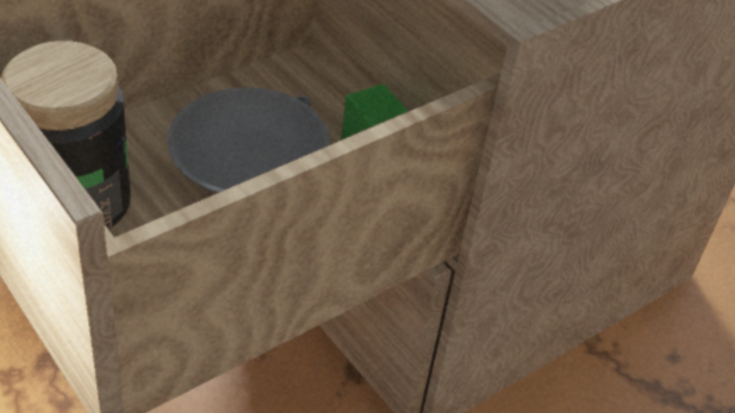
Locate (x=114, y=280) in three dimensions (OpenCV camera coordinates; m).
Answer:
(-0.106, 0.031, 0.457)

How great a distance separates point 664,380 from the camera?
31.18 inches

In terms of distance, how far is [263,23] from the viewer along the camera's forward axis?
0.71 metres

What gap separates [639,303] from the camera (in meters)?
0.83

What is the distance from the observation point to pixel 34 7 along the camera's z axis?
59.4 centimetres

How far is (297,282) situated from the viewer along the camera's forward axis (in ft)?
1.79

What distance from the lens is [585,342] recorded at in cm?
80.9

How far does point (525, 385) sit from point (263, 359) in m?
0.18

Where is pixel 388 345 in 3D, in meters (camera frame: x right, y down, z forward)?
(0.013, 0.088, 0.707)

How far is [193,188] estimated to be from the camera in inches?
25.35

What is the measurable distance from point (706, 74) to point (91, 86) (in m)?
0.35

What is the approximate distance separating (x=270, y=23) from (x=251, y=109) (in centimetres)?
7.1

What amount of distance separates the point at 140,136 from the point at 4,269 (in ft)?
0.45

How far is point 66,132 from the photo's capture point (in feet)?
1.80

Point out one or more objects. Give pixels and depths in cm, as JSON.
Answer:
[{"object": "bowl", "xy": [242, 136], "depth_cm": 67.4}]
